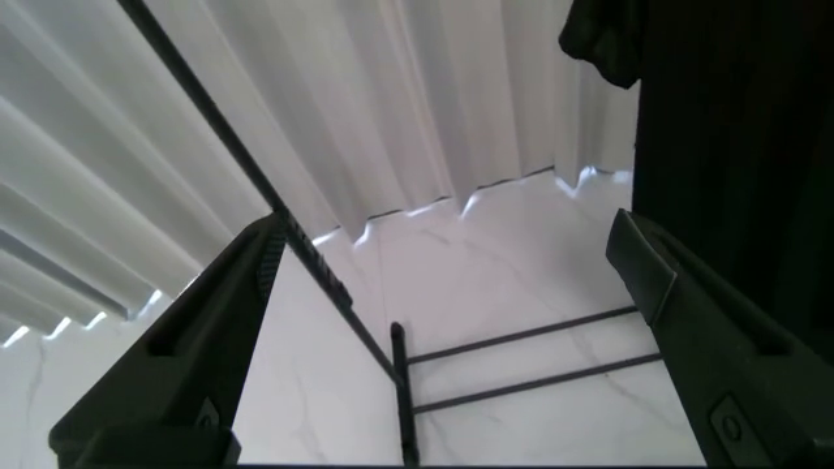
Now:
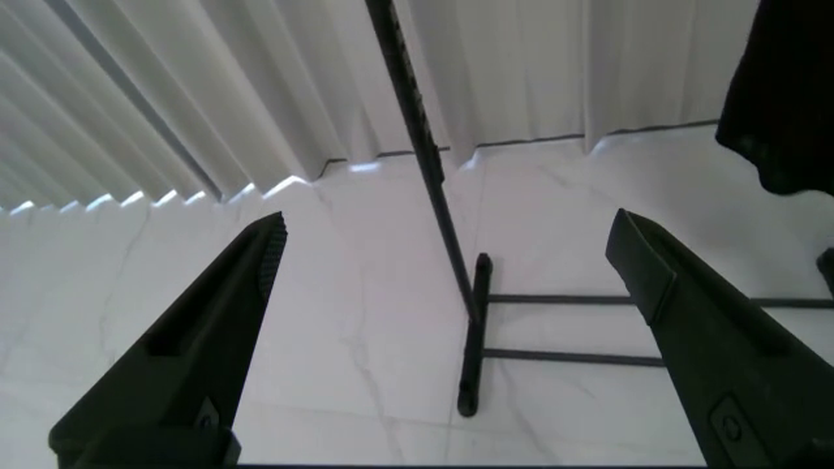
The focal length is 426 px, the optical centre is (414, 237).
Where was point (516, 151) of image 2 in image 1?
[402, 218]
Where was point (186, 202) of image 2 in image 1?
[87, 327]
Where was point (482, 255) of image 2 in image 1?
[394, 325]
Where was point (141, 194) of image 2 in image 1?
[26, 330]
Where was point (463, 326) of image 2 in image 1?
[392, 392]
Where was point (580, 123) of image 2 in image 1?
[445, 186]
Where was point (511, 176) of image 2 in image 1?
[402, 242]
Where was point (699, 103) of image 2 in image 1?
[532, 159]
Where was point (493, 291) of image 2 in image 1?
[409, 354]
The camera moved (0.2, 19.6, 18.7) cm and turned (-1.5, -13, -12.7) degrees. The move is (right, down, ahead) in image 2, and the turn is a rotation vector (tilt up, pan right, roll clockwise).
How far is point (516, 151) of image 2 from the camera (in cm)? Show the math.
Same point in image 1: (402, 218)
Lens distortion: small
Without the rotation = (402, 218) rotated by (1.5, 13, 12.7) degrees = (505, 215)
Parallax in y = 215 − 151 = 64 px
Pixels from centre = 215 − 237 = -22 px
Depth = (focal length × move down − pixels from centre × move ahead) ÷ parallax = (426 × 19.6 − (-22) × 18.7) ÷ 64 = (8349.6 − (-411.4)) ÷ 64 = 8761 ÷ 64 = 136.9 cm
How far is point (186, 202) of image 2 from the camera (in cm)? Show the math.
Same point in image 1: (87, 327)
Lens distortion: small
Without the rotation = (87, 327) rotated by (1.5, 13, 12.7) degrees = (211, 250)
Parallax in y = 250 − 202 = 48 px
Pixels from centre = 250 − 237 = 13 px
Depth = (focal length × move down − pixels from centre × move ahead) ÷ parallax = (426 × 19.6 − 13 × 18.7) ÷ 48 = (8349.6 − 243.1) ÷ 48 = 8106.5 ÷ 48 = 168.9 cm
